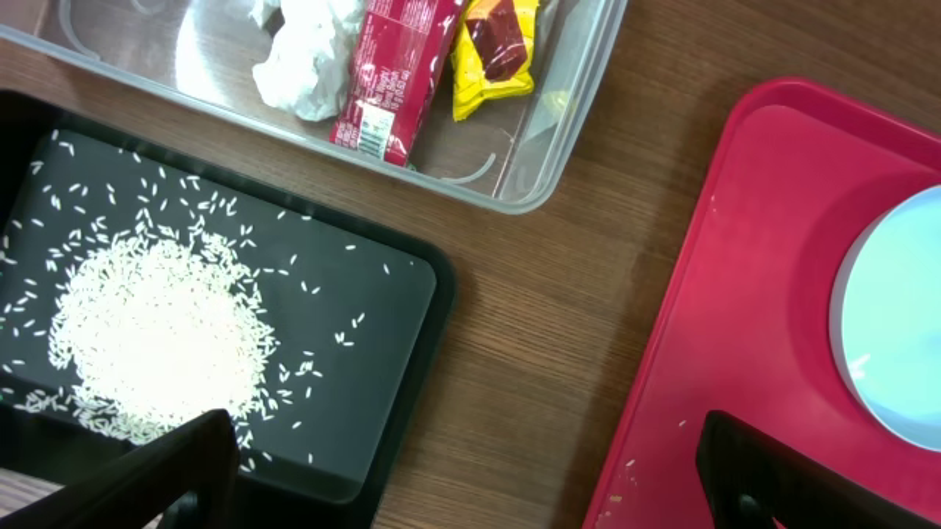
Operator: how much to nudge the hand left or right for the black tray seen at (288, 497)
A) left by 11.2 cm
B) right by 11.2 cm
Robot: A)
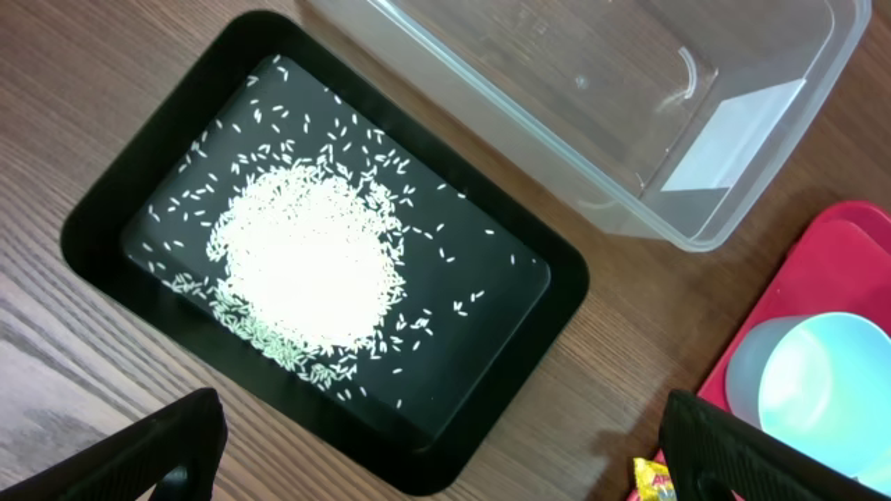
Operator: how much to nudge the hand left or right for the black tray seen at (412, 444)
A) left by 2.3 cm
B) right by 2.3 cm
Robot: A)
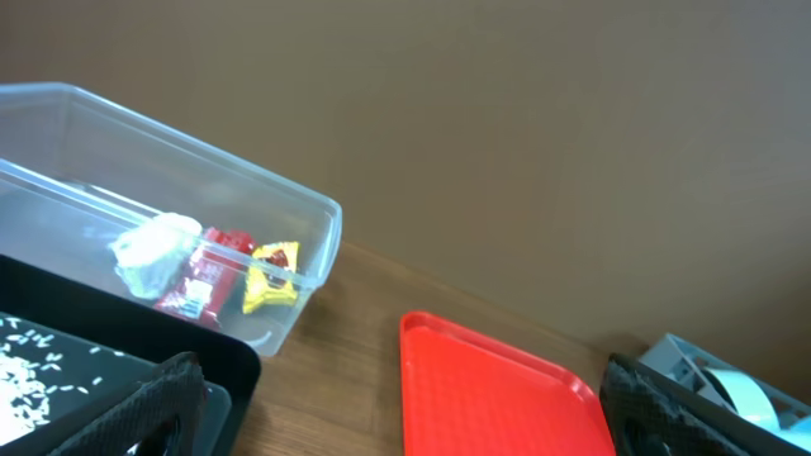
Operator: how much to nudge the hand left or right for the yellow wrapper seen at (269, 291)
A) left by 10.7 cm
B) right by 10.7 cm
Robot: A)
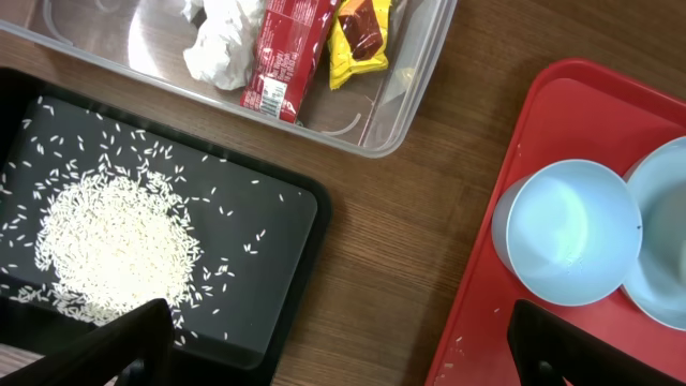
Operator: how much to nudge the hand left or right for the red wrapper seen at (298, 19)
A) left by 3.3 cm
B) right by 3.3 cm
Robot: A)
